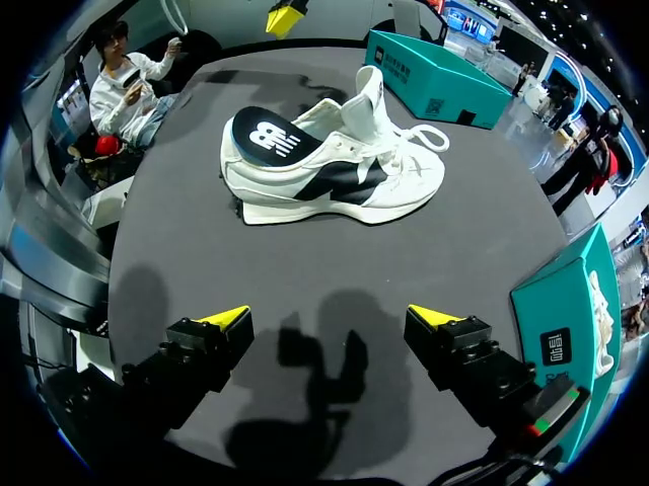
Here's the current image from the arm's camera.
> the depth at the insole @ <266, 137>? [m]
Roughly 0.19 metres.
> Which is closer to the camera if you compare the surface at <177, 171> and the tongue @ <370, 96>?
The tongue @ <370, 96>.
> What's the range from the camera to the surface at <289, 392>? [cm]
The depth is 18 centimetres.
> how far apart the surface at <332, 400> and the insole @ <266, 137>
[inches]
Somewhere around 11 inches.
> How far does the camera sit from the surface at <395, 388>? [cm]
Close to 18 centimetres.
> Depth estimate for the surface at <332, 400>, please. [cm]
Around 17 centimetres.
